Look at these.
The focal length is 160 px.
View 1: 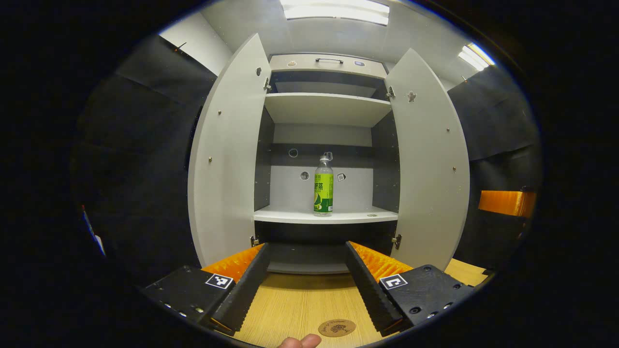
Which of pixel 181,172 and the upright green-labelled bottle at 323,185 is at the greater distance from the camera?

Between pixel 181,172 and the upright green-labelled bottle at 323,185, the more distant from the lens is pixel 181,172.

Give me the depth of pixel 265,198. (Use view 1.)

Measured from the camera, pixel 265,198 is 590 mm away.

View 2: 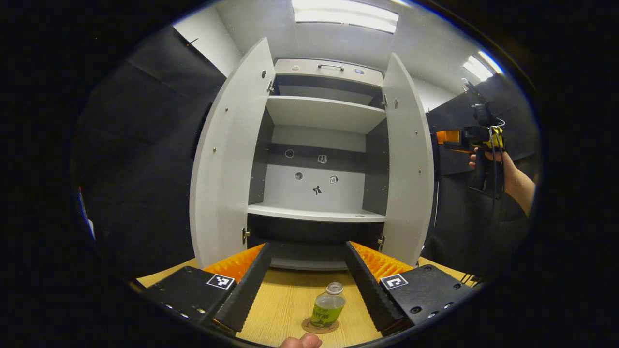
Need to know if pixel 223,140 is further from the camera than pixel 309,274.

No.

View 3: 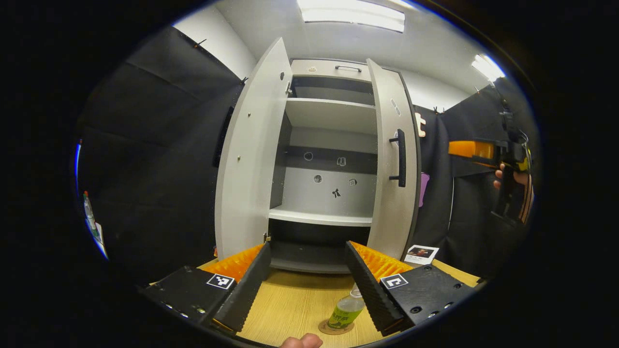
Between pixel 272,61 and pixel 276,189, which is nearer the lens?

Looking at pixel 276,189 and pixel 272,61, the camera sits closer to pixel 272,61.

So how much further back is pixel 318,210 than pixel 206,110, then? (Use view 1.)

Taking pixel 206,110 as the reference, pixel 318,210 is farther away by 296 mm.

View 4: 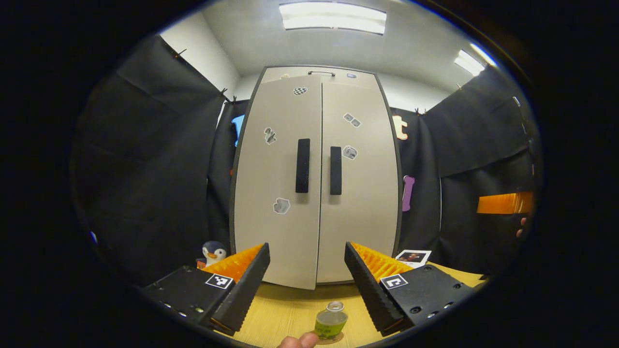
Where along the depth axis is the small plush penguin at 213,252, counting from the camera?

Looking through the camera, the small plush penguin at 213,252 is about 445 mm away.

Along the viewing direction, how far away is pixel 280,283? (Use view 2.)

The photo places pixel 280,283 at a depth of 464 mm.

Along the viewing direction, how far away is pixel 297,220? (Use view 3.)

Looking through the camera, pixel 297,220 is about 424 mm away.

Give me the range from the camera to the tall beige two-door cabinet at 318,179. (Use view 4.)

Relative to the camera, the tall beige two-door cabinet at 318,179 sits at a depth of 392 mm.

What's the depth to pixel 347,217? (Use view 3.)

Along the camera's viewing axis, pixel 347,217 is 512 mm out.

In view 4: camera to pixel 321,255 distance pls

The distance from the camera to pixel 321,255 is 371 mm.

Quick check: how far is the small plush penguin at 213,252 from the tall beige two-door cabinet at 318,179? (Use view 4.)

The direct distance between the small plush penguin at 213,252 and the tall beige two-door cabinet at 318,179 works out to 523 mm.

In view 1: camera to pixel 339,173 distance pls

The photo places pixel 339,173 at a depth of 678 mm.

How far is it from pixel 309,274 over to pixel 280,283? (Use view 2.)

Measured point to point, pixel 309,274 and pixel 280,283 are 142 mm apart.

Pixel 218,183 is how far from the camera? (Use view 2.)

Pixel 218,183 sits 247 mm from the camera.

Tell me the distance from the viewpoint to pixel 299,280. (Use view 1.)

Judging by eye, pixel 299,280 is 503 mm from the camera.

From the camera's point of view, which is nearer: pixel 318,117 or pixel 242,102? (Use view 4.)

Looking at pixel 318,117 and pixel 242,102, the camera sits closer to pixel 318,117.

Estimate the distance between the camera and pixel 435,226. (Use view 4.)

The camera sees pixel 435,226 at a depth of 1041 mm.

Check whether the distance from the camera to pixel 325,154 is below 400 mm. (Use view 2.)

No.

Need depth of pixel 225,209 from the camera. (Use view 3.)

The camera is separated from pixel 225,209 by 195 mm.

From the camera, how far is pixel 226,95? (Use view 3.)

Pixel 226,95 has a depth from the camera of 881 mm.

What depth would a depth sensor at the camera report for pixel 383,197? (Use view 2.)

The photo places pixel 383,197 at a depth of 502 mm.

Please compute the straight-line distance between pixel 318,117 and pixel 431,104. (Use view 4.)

The actual distance between pixel 318,117 and pixel 431,104 is close to 2677 mm.

